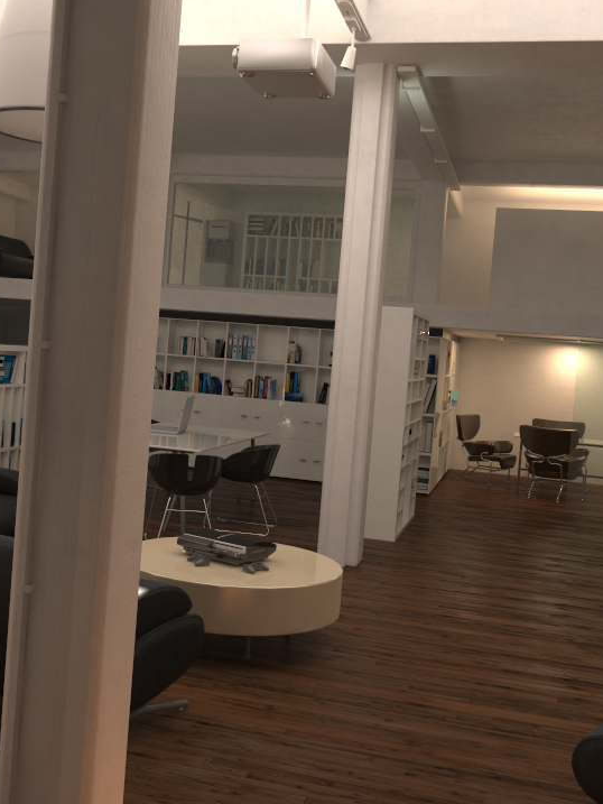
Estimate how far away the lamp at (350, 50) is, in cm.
873.4
